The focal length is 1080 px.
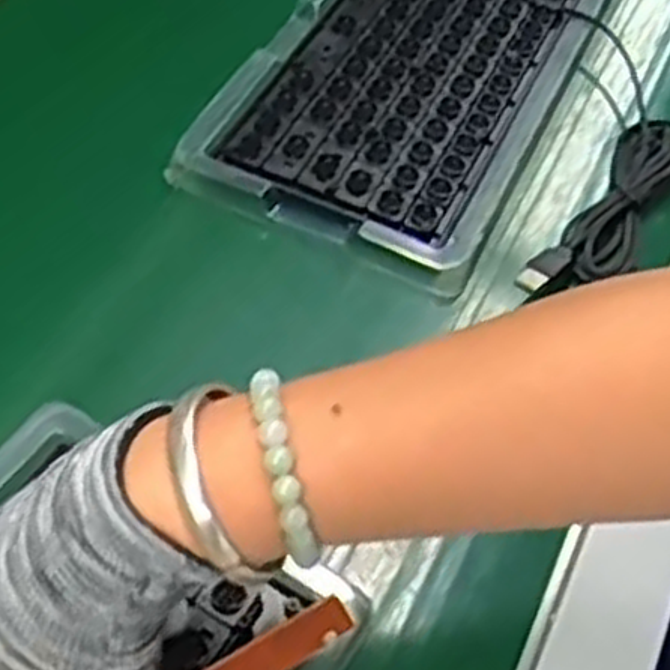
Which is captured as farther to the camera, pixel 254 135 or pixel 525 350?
pixel 254 135

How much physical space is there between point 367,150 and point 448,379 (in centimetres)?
26.9

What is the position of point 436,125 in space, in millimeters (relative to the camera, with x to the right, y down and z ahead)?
(53, -109, 549)

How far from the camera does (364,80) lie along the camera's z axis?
570 millimetres

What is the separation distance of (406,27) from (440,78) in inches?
1.84

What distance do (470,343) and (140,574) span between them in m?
0.11

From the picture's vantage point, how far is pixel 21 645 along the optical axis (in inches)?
12.05

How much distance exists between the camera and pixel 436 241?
1.643ft

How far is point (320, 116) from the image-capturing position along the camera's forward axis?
551 mm

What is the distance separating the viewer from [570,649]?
39.6 centimetres

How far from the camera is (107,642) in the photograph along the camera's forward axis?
30.2cm

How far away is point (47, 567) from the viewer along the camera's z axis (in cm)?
29.9

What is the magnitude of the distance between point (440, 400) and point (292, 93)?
31.2 cm

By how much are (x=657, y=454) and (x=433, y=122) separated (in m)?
0.30

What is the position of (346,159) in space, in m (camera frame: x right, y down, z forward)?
(0.006, -0.088, 0.533)

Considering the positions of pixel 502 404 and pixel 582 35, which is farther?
pixel 582 35

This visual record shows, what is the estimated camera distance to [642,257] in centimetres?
51.5

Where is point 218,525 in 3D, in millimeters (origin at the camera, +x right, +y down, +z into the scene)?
(-30, 50, 293)

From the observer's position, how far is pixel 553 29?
60.0cm

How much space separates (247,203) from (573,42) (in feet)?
0.70

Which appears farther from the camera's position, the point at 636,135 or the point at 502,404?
the point at 636,135
